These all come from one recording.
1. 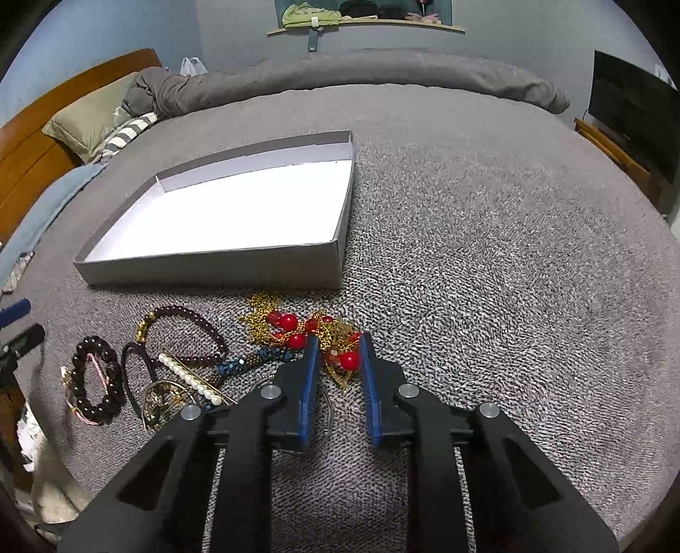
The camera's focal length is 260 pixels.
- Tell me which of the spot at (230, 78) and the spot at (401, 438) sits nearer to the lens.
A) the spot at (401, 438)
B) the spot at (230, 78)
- A
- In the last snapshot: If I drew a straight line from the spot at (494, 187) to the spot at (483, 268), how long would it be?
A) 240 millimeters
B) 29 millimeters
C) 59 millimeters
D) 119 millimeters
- D
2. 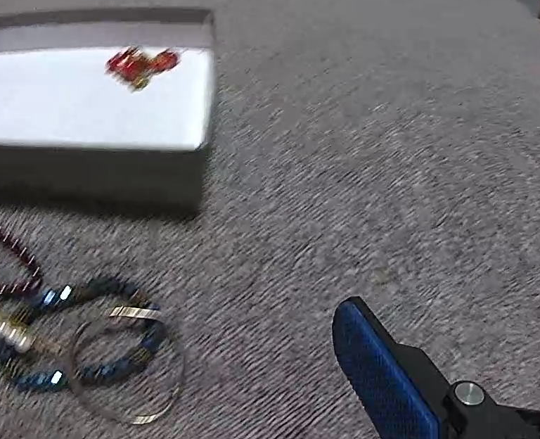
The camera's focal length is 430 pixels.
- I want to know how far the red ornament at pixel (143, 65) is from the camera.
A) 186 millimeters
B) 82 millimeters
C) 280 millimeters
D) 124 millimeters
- C
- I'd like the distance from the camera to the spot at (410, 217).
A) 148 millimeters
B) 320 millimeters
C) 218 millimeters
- C
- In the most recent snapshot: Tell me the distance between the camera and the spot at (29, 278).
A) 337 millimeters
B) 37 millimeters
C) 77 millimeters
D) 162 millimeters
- D
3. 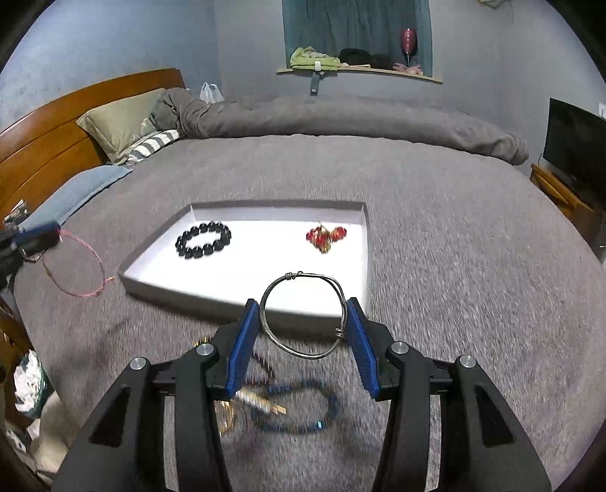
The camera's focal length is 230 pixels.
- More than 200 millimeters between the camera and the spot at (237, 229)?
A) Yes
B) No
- A
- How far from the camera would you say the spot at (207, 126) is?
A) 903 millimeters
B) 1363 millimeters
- A
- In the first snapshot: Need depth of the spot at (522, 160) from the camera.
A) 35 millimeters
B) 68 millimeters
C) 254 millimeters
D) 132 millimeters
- C
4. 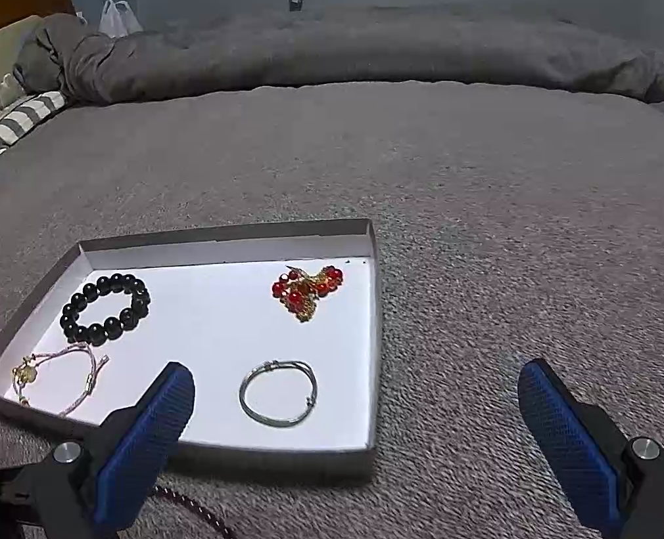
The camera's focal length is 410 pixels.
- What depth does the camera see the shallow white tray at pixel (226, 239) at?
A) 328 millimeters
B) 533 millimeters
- A
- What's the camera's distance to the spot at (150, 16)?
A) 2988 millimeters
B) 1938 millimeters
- B
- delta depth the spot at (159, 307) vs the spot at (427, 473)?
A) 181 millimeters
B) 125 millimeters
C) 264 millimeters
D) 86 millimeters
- B
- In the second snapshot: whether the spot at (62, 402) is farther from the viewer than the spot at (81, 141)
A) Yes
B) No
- B
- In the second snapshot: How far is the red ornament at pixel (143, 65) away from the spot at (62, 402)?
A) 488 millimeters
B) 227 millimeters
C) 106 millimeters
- B
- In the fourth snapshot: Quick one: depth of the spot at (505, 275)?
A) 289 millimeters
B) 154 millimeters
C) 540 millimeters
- A
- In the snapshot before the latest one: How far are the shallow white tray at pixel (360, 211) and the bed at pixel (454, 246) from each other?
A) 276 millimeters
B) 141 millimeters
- B
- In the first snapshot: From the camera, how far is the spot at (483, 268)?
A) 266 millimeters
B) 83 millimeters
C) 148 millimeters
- C
